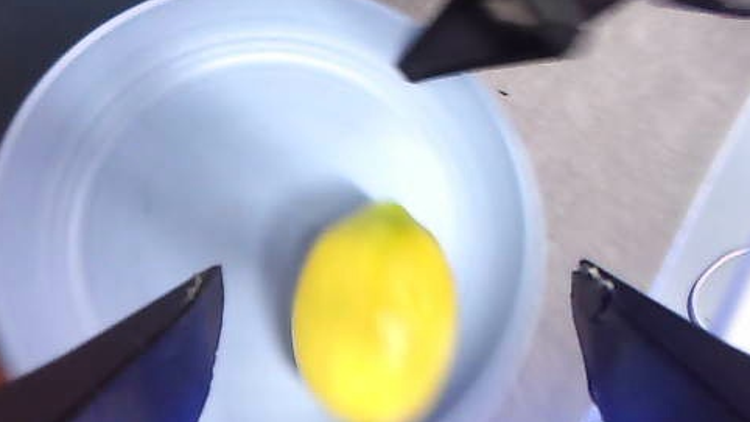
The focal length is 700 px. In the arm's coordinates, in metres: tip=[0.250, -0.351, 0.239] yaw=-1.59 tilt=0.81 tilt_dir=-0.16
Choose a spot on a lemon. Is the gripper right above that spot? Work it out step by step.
Lemon: at (374, 302)
Going straight down, the gripper lands at: (332, 418)
Gap right in the image ~ 0.008 m
Gap up in the image ~ 0.031 m
Image right, in the arm's axes = (cos(yaw), sin(yaw)) = (cos(-1.59), sin(-1.59)) = (-0.019, -1.000)
Image up, in the arm's axes = (-sin(yaw), cos(yaw)) = (1.000, -0.019)
Move = gap right * image right + gap up * image up = 0.008 * (-0.019, -1.000) + 0.031 * (1.000, -0.019) = (0.031, -0.009) m
New position = tip + move = (0.250, -0.351) + (0.031, -0.009) = (0.281, -0.360) m
Distance to move = sqrt(0.031**2 + (-0.009)**2) = 0.032 m
Lined up (within 0.02 m)? 0.032 >= 0.02, so no
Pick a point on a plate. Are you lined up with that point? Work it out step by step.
Plate: at (235, 112)
Going straight down, the gripper lands at: (332, 418)
Gap right in the image ~ -0.054 m
Gap up in the image ~ 0.132 m
Image right, in the arm's axes = (cos(yaw), sin(yaw)) = (cos(-1.59), sin(-1.59)) = (-0.019, -1.000)
Image up, in the arm's axes = (-sin(yaw), cos(yaw)) = (1.000, -0.019)
Move = gap right * image right + gap up * image up = -0.054 * (-0.019, -1.000) + 0.132 * (1.000, -0.019) = (0.133, 0.051) m
New position = tip + move = (0.250, -0.351) + (0.133, 0.051) = (0.383, -0.300) m
Distance to move = sqrt(0.133**2 + 0.051**2) = 0.142 m
Lined up (within 0.02 m)? 0.142 >= 0.02, so no
